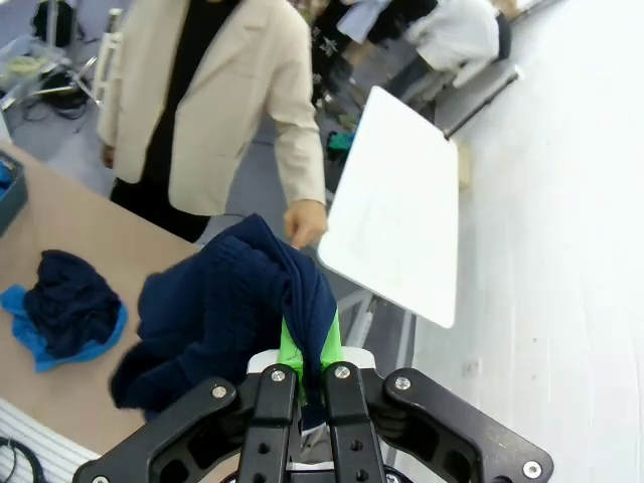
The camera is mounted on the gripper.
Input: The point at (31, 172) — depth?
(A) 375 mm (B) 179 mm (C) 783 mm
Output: (C)
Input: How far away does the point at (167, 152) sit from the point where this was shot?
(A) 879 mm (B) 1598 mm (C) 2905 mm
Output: (A)
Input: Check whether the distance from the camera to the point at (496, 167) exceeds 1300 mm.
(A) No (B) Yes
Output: (B)
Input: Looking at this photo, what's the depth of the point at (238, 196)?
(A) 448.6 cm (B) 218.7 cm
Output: (B)
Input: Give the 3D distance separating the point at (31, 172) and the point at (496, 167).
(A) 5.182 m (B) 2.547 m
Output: (B)
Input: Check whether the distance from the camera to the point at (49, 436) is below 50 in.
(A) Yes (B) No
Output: (A)
